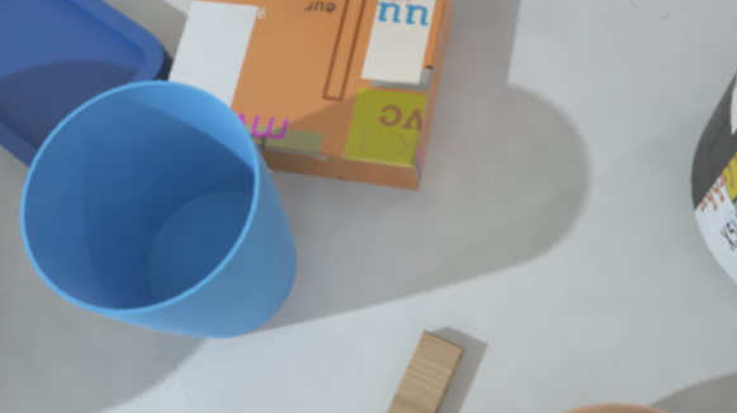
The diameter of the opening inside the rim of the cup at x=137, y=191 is 6 cm.
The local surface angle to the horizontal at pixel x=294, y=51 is 0 deg.
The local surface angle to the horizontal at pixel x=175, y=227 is 0 deg.
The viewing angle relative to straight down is 22 deg.
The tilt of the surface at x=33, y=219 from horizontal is 88 deg.
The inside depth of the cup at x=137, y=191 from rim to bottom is 7 cm.
